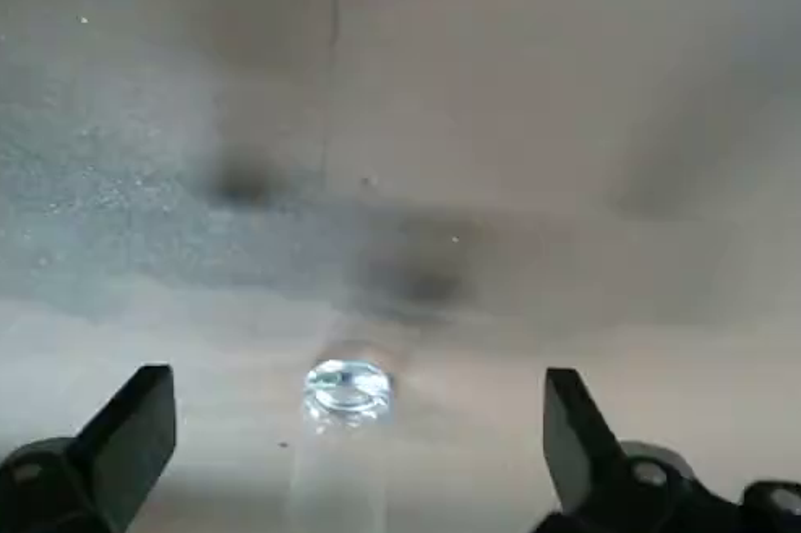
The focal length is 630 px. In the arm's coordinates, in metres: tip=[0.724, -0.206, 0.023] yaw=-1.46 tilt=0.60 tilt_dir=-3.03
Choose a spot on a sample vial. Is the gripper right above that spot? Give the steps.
Sample vial: at (347, 389)
Where the gripper would land: (367, 301)
Offset right in the image ≈ -0.009 m
Offset up in the image ≈ -0.043 m
Image right, in the arm's axes = (cos(yaw), sin(yaw)) = (cos(-1.46), sin(-1.46)) = (0.111, -0.994)
Image up, in the arm's axes = (-sin(yaw), cos(yaw)) = (0.994, 0.111)
Move = offset right * image right + offset up * image up = -0.009 * (0.111, -0.994) + (-0.043) * (0.994, 0.111) = (-0.044, 0.004) m
New position = tip + move = (0.724, -0.206) + (-0.044, 0.004) = (0.680, -0.202) m
Length of the move = sqrt((-0.044)^2 + 0.004^2) = 0.044 m
Lined up (within 0.02 m)? 0.044 >= 0.02, so no
